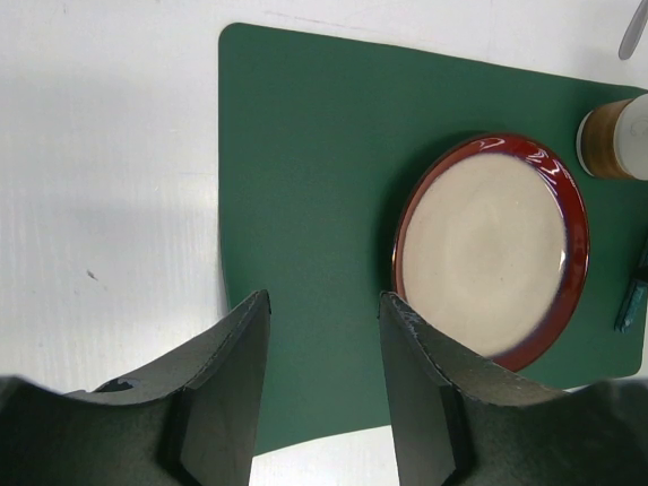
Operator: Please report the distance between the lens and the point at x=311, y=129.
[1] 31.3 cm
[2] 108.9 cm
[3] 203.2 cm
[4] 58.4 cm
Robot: 1
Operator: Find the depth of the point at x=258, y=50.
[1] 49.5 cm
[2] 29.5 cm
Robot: 2
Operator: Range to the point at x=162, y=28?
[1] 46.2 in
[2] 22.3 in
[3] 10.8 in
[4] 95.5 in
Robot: 3
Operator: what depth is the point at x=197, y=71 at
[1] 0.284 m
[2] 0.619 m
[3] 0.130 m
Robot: 1
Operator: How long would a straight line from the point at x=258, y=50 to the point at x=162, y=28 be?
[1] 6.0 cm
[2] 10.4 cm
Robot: 1
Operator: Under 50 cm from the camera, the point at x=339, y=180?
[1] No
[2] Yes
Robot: 2
